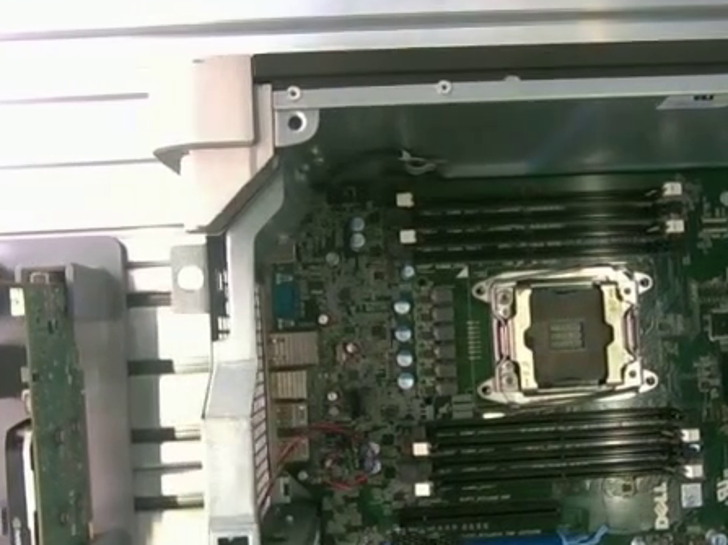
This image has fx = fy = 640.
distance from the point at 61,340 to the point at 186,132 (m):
0.168
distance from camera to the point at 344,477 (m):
0.352
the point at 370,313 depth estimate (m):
0.360
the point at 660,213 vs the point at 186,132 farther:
point at 660,213
